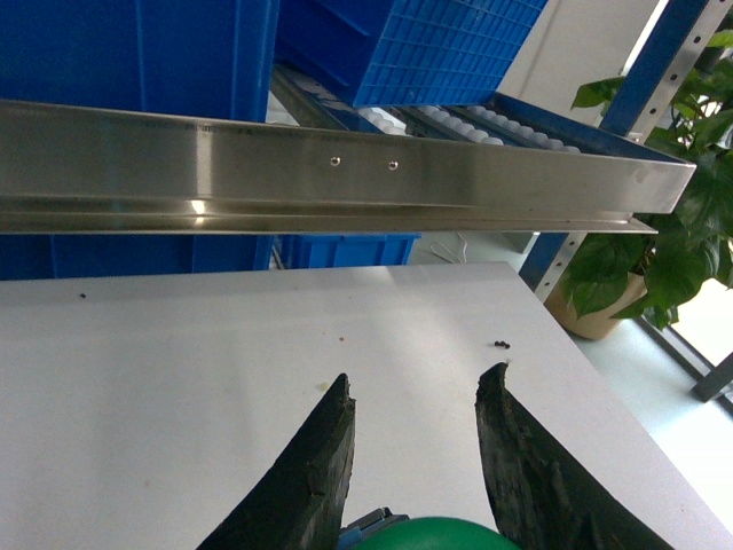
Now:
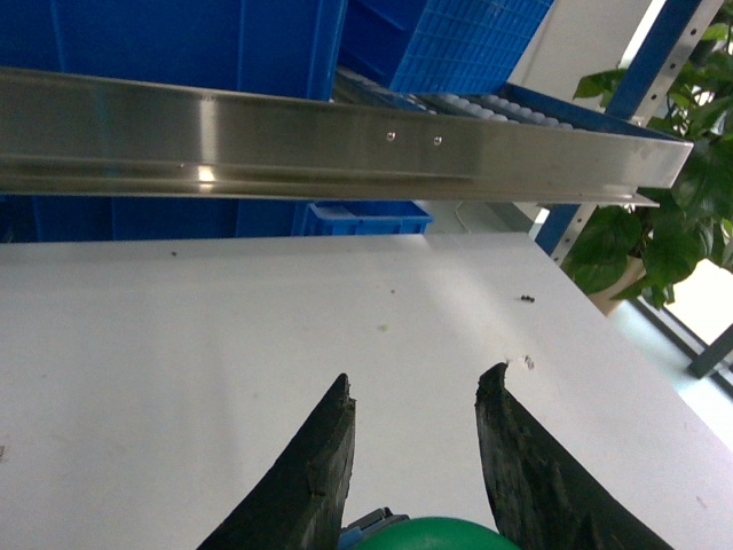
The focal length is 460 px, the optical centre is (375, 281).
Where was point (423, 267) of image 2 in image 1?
[382, 307]
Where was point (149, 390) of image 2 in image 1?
[7, 482]
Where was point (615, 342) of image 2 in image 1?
[602, 397]
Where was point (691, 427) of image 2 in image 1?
[689, 510]
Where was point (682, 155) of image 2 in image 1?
[683, 177]
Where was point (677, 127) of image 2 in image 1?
[682, 139]
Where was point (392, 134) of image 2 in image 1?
[336, 159]
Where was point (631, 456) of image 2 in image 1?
out of view
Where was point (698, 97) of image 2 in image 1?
[704, 108]
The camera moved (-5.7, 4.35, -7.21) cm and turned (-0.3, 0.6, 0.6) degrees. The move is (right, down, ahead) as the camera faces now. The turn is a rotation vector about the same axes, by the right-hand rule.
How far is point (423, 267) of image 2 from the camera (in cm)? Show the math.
Match in image 1: (382, 307)
Lens distortion: small
Without the rotation = (382, 307) rotated by (0.3, -0.6, -0.6) degrees = (377, 305)
Parallax in x = 377 − 423 = -46 px
Pixels from centre = 377 − 375 = 2 px
Depth = (focal length × move right − pixels from centre × move ahead) ÷ parallax = (460 × (-5.7) − 2 × (-7.21)) ÷ (-46) = (-2622 − (-14.42)) ÷ (-46) = -2607.58 ÷ (-46) = 56.7 cm
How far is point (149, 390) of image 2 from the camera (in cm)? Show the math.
Match in image 1: (7, 482)
Lens distortion: small
Without the rotation = (7, 482) rotated by (0.3, -0.6, -0.6) degrees = (2, 485)
Parallax in x = 2 − 149 = -147 px
Pixels from centre = 2 − 375 = -373 px
Depth = (focal length × move right − pixels from centre × move ahead) ÷ parallax = (460 × (-5.7) − (-373) × (-7.21)) ÷ (-147) = (-2622 − 2689.33) ÷ (-147) = -5311.33 ÷ (-147) = 36.1 cm
